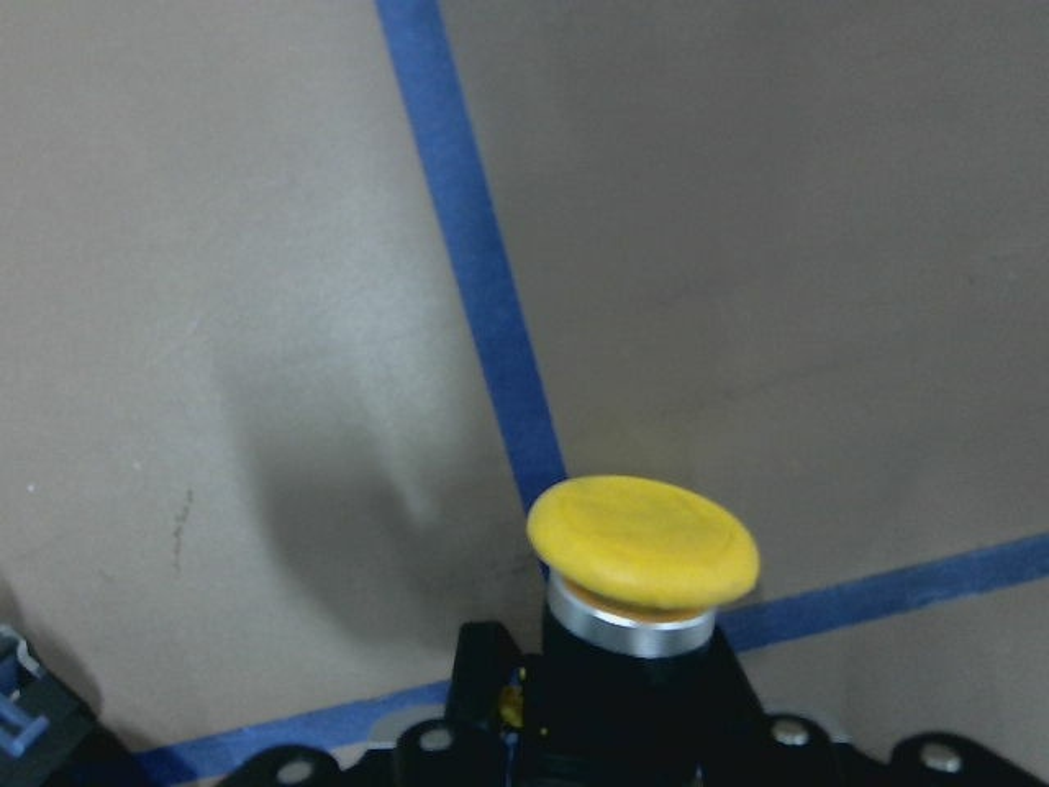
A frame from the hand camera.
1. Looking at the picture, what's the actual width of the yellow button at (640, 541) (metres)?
0.039 metres
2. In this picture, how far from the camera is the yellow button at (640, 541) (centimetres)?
12.5 centimetres
